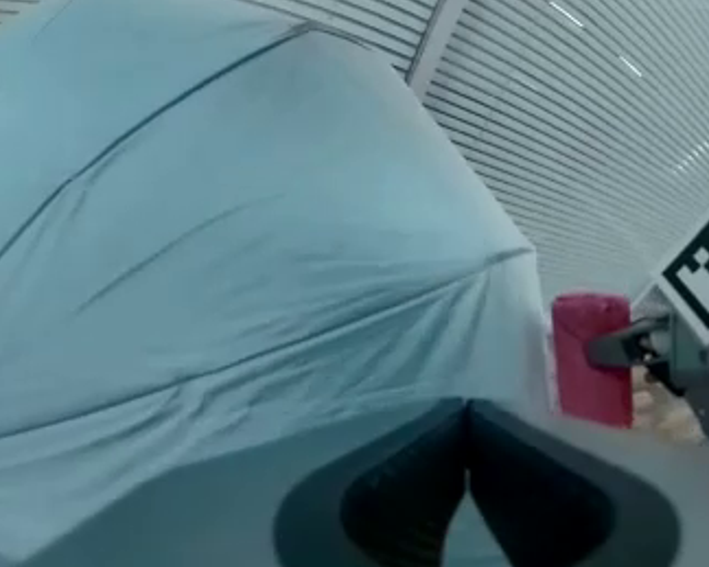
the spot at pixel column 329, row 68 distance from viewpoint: 23 centimeters.
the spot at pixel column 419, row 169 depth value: 24 centimeters.
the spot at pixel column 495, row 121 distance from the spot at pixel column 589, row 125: 25 centimeters.
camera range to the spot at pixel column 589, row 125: 57 centimeters.
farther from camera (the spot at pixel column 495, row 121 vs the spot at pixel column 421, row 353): The spot at pixel column 495, row 121.
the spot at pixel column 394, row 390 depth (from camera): 18 centimeters.
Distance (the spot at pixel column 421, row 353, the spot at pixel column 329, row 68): 22 centimeters.
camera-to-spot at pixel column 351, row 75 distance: 24 centimeters.
